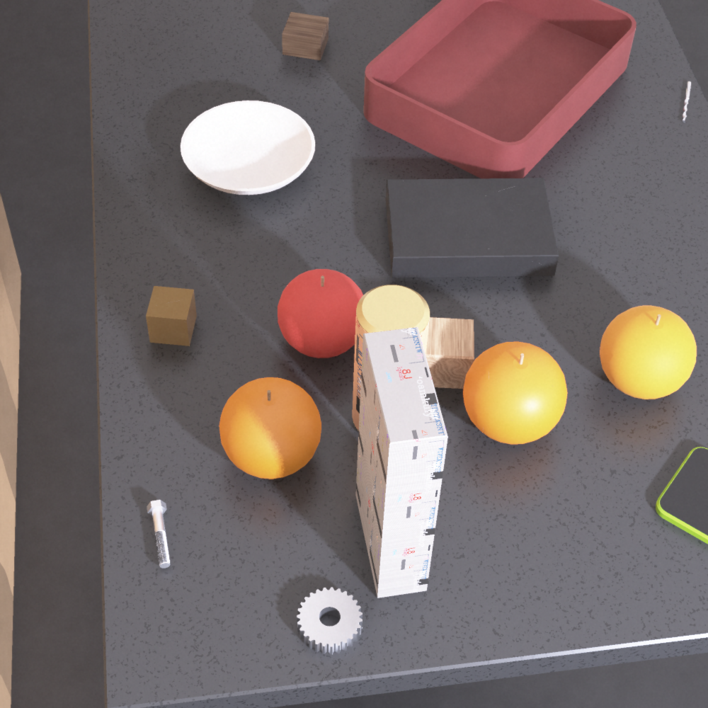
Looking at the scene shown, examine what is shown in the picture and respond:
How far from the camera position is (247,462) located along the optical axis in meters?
0.953

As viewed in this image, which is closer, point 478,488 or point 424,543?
point 424,543

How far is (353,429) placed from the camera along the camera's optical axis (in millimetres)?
1024

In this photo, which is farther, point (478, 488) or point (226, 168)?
point (226, 168)

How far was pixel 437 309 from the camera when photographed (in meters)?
1.105

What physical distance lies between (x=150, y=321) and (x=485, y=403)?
11.18 inches

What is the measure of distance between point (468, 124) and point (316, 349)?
340 millimetres

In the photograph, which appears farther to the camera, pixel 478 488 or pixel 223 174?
pixel 223 174

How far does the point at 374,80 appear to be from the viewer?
121.9cm

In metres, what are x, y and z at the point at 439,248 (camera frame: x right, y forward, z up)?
(0.074, 1.114, 0.091)

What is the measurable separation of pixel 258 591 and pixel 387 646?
0.332ft

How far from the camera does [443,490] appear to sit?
989 mm

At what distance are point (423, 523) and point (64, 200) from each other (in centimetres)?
181.5

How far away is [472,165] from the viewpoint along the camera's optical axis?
3.953 feet

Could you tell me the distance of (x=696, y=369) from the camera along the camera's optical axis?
3.511 feet

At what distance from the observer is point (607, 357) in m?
1.023

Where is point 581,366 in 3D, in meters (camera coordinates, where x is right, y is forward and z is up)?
(0.188, 1.070, -0.010)
